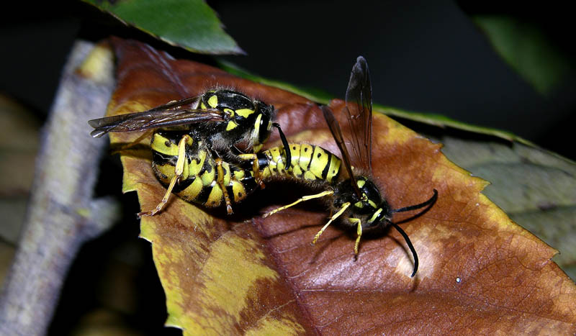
Relative to the camera, the wasp @ (x=357, y=164) sits at a depth of 3.5 inches.
The physical width of the wasp @ (x=357, y=164) comes out to 0.7 inches.
